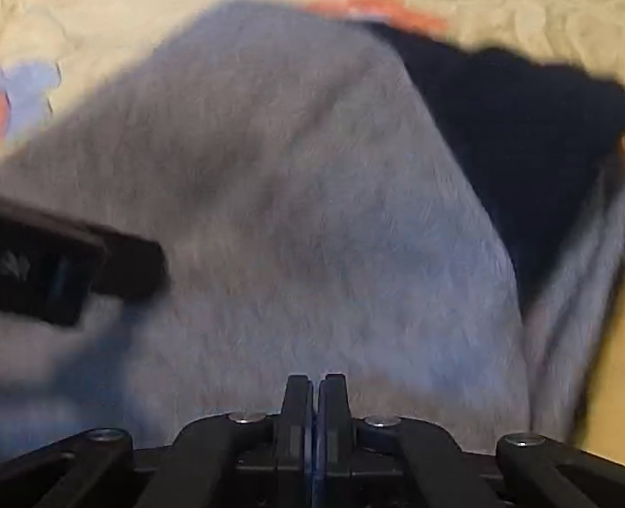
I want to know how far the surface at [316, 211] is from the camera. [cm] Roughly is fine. 21 centimeters
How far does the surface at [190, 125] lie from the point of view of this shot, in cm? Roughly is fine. 23 centimeters
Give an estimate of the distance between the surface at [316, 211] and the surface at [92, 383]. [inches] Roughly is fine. 4 inches
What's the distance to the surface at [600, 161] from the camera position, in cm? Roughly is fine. 23 centimeters
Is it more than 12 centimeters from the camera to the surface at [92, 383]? yes
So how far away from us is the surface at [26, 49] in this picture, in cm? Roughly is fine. 36 centimeters
